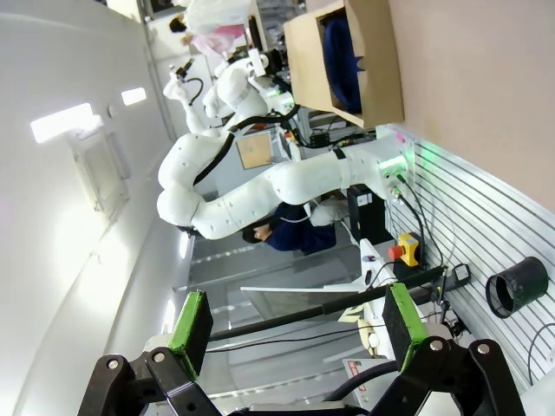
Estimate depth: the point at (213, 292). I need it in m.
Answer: 4.05
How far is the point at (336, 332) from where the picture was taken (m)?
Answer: 3.05
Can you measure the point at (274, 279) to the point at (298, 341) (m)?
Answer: 1.06
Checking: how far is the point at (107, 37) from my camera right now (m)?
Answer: 3.12
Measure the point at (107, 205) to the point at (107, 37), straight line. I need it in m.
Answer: 2.28
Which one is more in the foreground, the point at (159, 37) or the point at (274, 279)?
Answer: point at (274, 279)
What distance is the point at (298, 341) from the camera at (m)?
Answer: 3.07
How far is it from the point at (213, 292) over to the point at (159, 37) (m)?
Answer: 4.43
